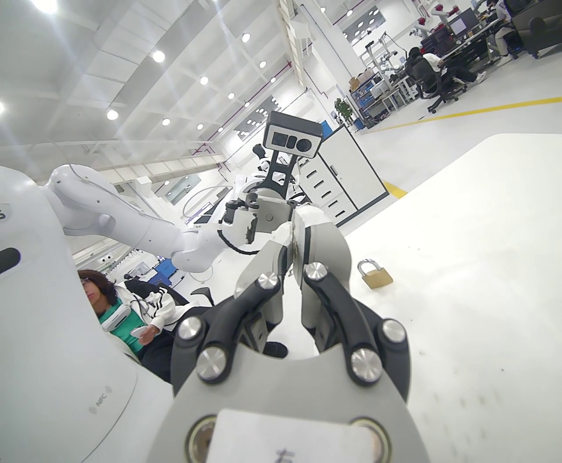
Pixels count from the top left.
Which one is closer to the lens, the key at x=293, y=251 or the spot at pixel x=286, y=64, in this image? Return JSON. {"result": "key at x=293, y=251"}
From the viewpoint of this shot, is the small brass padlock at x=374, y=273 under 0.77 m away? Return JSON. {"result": true}
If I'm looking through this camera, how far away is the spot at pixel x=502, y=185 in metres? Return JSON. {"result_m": 0.356}
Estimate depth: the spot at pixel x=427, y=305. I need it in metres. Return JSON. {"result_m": 0.286}
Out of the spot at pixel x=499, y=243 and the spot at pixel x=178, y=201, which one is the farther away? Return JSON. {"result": "spot at pixel x=178, y=201"}
